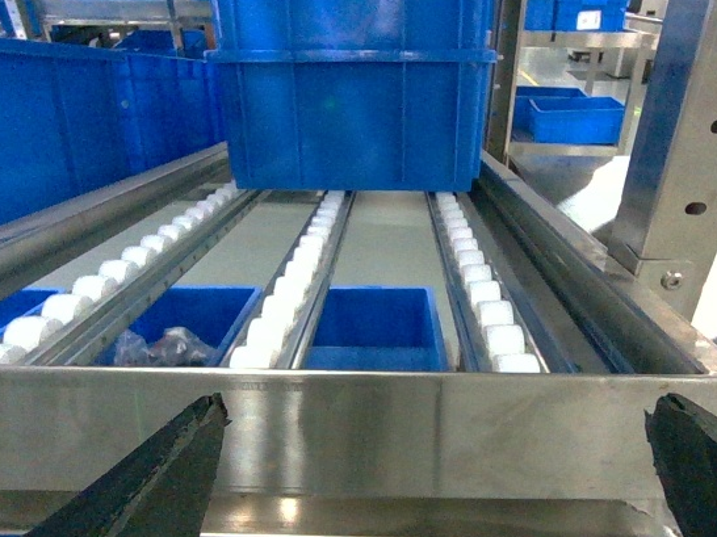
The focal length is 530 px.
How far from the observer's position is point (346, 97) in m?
0.649

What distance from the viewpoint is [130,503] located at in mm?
71

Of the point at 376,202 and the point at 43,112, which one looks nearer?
the point at 43,112

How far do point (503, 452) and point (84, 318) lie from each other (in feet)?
0.945

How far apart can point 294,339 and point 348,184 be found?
388 millimetres

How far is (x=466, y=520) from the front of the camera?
25.7cm

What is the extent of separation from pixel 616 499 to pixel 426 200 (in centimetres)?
54.7

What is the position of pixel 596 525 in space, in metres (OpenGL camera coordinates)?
(0.117, -0.127, -0.247)

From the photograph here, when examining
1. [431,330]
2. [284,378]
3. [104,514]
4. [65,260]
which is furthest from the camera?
[431,330]

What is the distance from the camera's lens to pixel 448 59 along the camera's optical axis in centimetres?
61.1

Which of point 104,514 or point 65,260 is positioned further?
point 65,260

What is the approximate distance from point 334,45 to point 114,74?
0.927 feet

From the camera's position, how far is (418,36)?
613mm

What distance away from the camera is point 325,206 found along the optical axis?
623 mm

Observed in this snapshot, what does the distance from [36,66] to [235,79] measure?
8.05 inches

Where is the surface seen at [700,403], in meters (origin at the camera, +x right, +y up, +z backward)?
(0.145, -0.058, -0.214)

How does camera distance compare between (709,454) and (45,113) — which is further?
(45,113)

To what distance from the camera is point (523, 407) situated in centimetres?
22.1

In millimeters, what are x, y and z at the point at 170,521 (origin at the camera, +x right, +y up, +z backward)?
(-28, -38, -80)

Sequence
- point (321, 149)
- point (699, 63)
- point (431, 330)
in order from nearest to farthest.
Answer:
1. point (699, 63)
2. point (321, 149)
3. point (431, 330)

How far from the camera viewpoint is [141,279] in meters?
0.445

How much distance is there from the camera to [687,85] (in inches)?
10.77

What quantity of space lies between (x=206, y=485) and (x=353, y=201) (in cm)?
63.3
